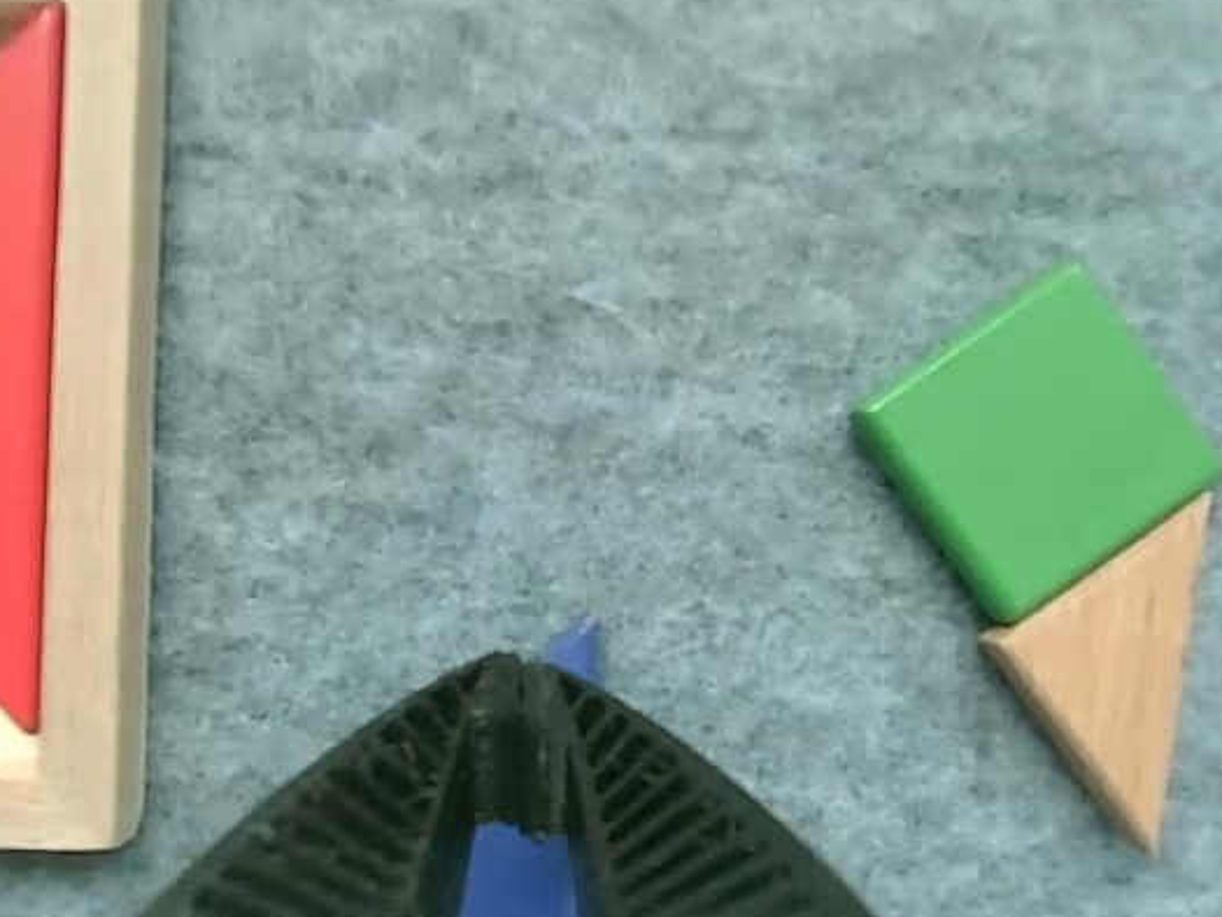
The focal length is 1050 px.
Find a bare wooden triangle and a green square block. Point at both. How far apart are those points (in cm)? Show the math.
Bare wooden triangle: pixel (1092, 662), depth ≈ 13.6 cm
Green square block: pixel (1041, 445), depth ≈ 13.6 cm
Gap across the image ≈ 2.9 cm
Depth gap = 13.6 - 13.6 = 0.0 cm
Distance = √(gap across the image² + depth gap²) = √(2.9² + 0.0²) = 2.9 cm
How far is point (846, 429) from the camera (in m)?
0.14
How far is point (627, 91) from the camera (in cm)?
14.6
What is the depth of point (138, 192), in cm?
13.7
